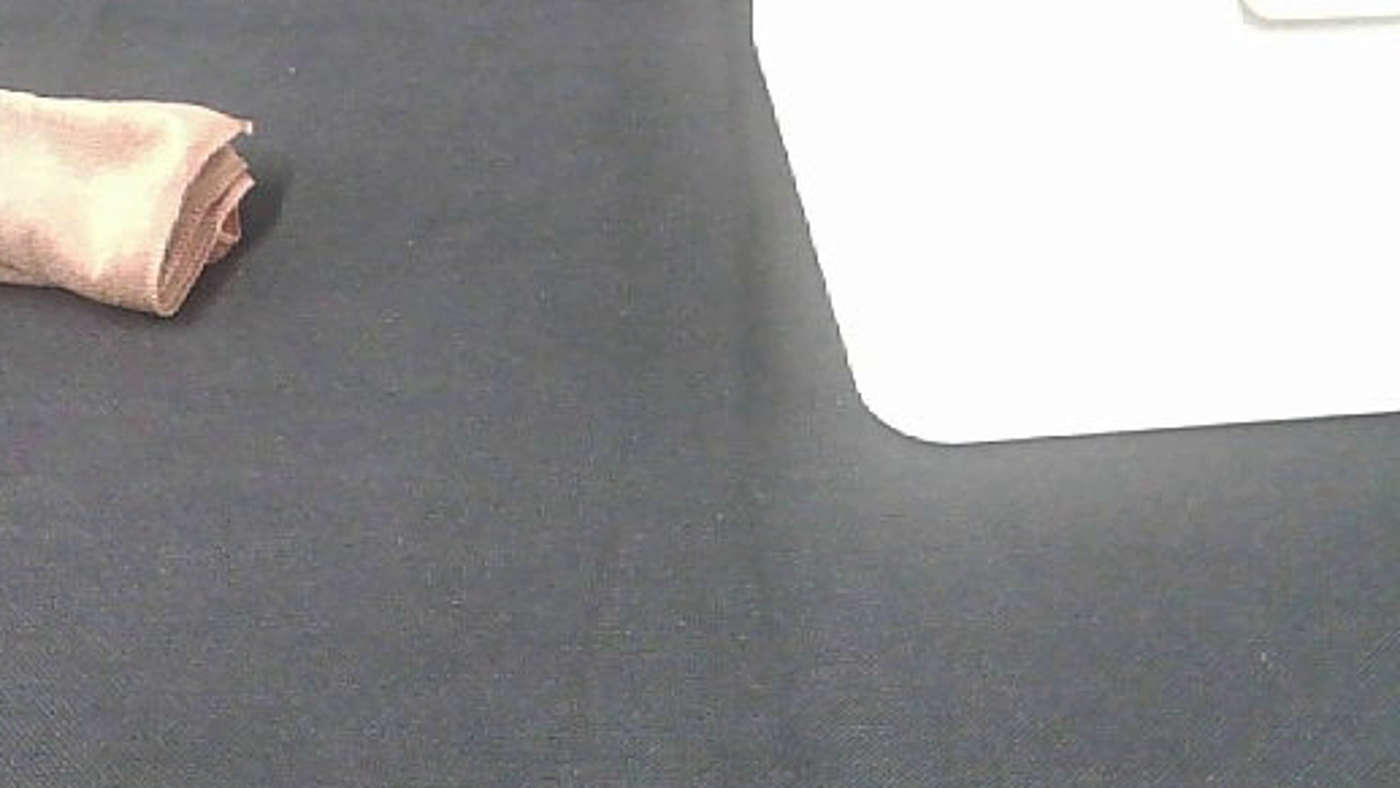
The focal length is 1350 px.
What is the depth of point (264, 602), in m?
0.433
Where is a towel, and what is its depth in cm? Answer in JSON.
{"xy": [12, 190], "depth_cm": 51.9}
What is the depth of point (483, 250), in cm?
54.3
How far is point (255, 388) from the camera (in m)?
0.493
